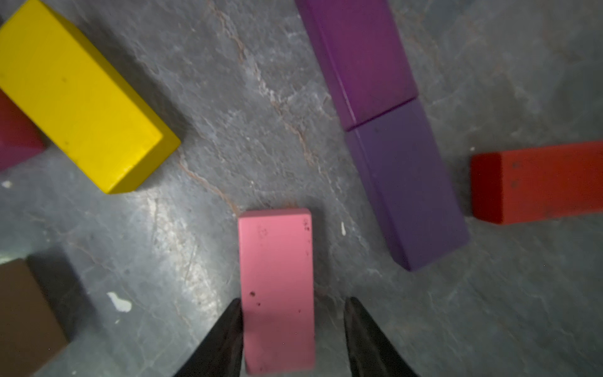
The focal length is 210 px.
How far must the end effector move forward until its tips are level with the purple block at pixel (350,28)? I need it in meters.
=> 0.034 metres
Where does the purple block at pixel (350,28) lie vertically with respect to the gripper's line of approach, according to the wrist camera? I need it in meters.
=> up by 0.103 metres
left/right distance from the fingertips to the purple block at pixel (350,28)
I need it in meters.
=> right by 0.020 metres
